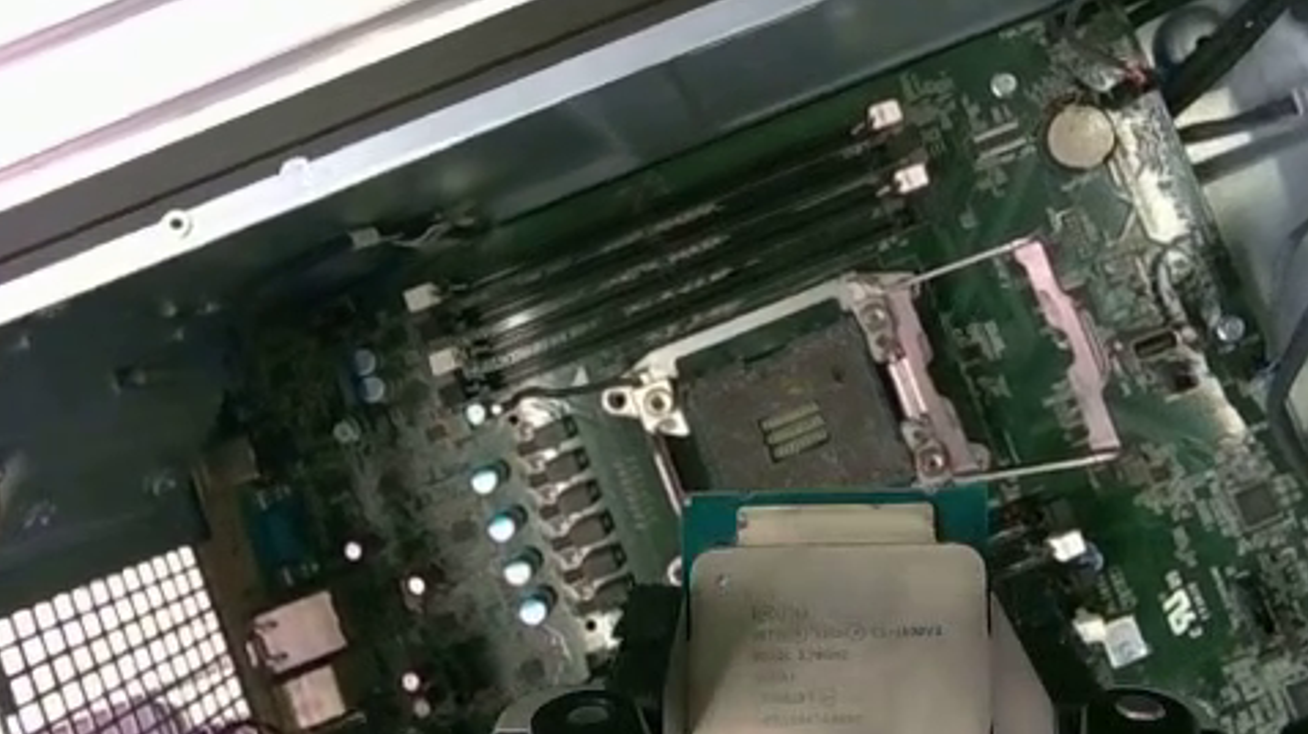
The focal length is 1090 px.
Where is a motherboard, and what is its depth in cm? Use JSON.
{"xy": [948, 272], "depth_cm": 33.2}
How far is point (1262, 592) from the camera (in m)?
0.32
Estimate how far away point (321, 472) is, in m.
0.33
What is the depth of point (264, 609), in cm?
30.7
